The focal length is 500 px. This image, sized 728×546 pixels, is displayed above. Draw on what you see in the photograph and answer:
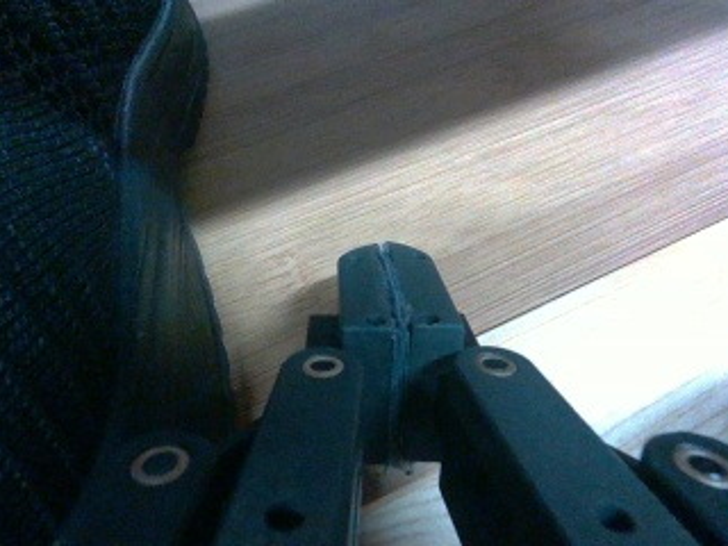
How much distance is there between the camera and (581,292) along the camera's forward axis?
0.120 m

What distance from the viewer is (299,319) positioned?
4.55 inches

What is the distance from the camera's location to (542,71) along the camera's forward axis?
0.162 meters

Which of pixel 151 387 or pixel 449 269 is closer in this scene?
pixel 151 387

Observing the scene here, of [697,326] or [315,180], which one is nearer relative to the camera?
[697,326]

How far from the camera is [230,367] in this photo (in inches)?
4.25

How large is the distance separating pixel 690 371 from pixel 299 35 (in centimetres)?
15.7

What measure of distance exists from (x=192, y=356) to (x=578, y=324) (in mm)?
85

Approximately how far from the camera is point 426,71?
0.163m

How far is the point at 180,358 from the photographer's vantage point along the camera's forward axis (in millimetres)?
80

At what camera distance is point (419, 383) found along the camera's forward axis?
0.079 m

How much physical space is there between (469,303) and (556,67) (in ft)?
0.308

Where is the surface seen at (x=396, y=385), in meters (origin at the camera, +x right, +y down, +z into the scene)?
(0.005, 0.018, 0.078)

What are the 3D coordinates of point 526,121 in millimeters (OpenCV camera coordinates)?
(48, -45, 150)

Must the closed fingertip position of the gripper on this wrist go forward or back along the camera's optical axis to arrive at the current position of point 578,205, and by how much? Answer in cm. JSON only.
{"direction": "forward", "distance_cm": 1.9}

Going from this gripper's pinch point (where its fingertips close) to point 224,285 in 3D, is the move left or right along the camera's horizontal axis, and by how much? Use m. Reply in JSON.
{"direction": "left", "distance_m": 0.038}

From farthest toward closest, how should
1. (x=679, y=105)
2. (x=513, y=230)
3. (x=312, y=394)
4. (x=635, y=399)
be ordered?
1. (x=679, y=105)
2. (x=513, y=230)
3. (x=635, y=399)
4. (x=312, y=394)

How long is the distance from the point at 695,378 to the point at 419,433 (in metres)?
0.069

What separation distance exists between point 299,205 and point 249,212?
0.014m

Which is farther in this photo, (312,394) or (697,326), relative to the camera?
(697,326)

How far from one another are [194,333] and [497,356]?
2.09 inches

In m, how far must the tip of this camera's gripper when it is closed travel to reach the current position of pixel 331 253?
0.021

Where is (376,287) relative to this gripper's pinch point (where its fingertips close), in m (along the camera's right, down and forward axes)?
(-0.001, -0.005, -0.027)

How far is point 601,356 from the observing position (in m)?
0.112

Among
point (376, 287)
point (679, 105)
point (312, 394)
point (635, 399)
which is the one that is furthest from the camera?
point (679, 105)

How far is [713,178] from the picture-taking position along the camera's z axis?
5.40 inches

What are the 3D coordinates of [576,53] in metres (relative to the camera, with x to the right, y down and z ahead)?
(0.070, -0.072, 0.166)
